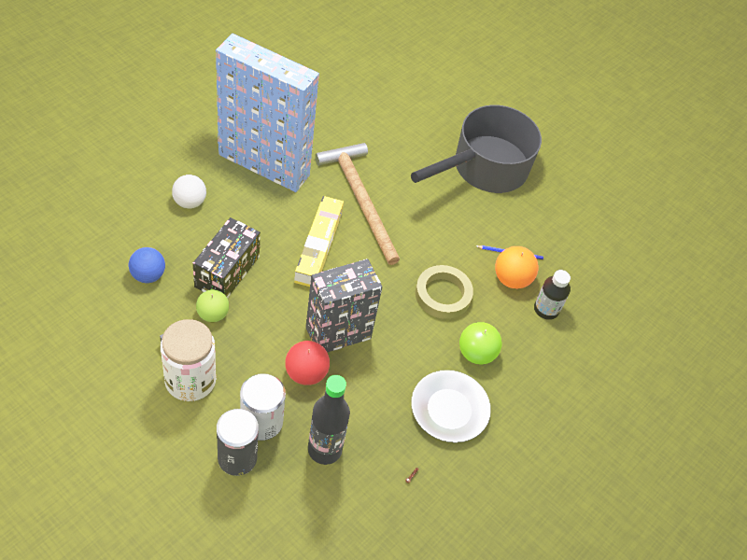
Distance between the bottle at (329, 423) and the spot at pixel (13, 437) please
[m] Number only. 0.54
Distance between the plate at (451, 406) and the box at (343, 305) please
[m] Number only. 0.28
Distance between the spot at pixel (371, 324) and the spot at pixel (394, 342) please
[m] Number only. 0.07
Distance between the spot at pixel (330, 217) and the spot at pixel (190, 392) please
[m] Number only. 0.46
